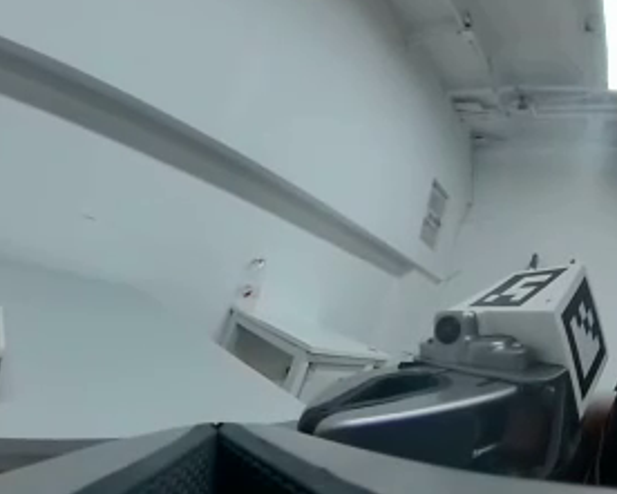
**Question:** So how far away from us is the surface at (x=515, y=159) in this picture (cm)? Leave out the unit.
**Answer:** 331.0

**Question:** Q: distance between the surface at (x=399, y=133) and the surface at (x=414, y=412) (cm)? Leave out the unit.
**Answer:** 241.9

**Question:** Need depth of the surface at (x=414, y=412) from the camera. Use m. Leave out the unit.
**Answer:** 0.135

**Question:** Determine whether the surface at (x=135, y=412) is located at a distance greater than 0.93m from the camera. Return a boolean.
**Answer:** false

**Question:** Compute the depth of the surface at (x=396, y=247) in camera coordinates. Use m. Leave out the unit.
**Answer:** 2.544

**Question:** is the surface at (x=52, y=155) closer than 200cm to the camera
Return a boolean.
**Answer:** true

